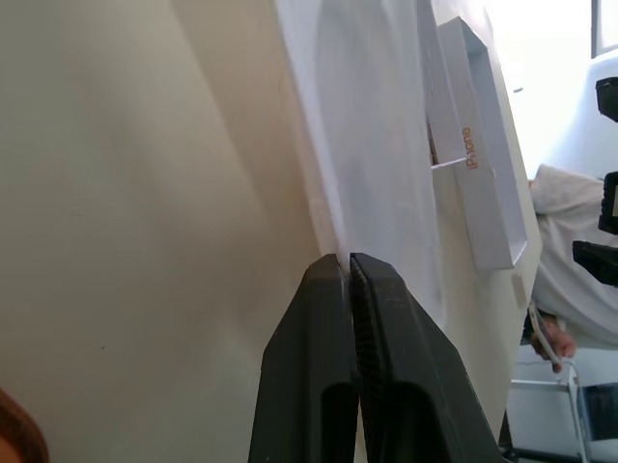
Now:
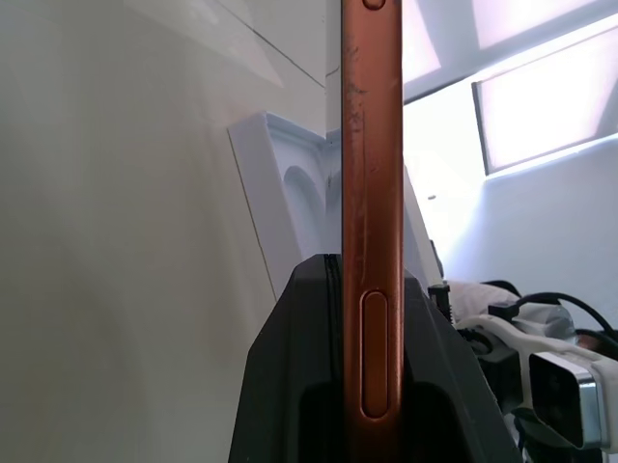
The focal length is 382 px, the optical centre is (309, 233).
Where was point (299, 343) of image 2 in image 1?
on the gripper
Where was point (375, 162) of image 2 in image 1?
moved
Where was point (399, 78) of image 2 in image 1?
moved
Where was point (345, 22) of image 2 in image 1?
moved
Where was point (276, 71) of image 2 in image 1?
out of view
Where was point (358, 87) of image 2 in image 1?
moved
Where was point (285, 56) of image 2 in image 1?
out of view
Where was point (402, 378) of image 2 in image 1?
on the gripper
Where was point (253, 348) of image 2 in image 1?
on the gripper
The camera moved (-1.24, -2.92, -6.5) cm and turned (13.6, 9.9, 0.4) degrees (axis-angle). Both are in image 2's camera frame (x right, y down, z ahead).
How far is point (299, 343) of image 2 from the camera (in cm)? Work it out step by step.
In image 1: it moves with the camera, so can't triangulate
Estimated depth ≈ 6.5 cm
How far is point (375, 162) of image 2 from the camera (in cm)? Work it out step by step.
In image 1: it moved, so can't triangulate
Estimated depth ≈ 5.9 cm
